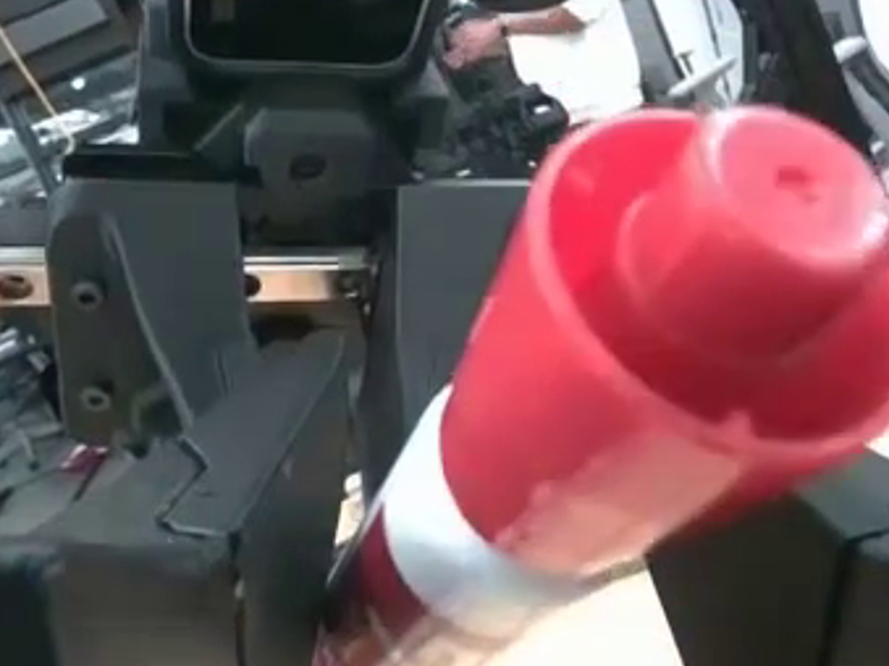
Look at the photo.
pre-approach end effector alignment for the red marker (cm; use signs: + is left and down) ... -0.6, -3.2
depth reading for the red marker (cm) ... 4.7
